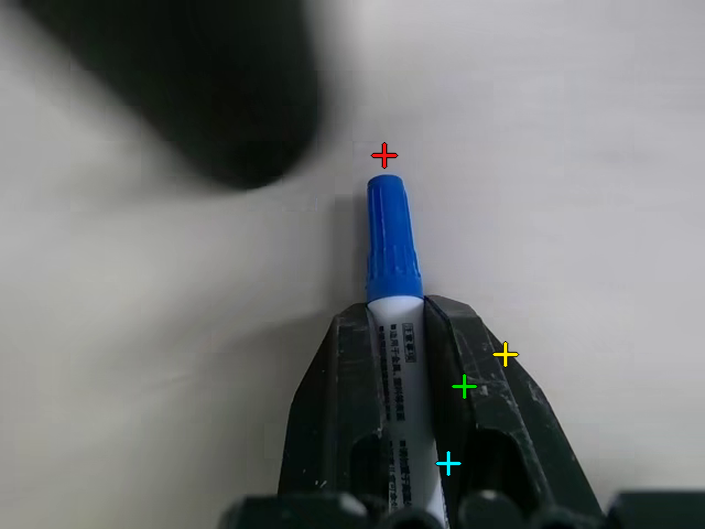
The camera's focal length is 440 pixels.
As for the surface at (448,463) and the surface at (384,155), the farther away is the surface at (384,155).
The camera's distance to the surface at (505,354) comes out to 3 inches.
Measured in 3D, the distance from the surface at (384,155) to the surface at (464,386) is 3 inches.
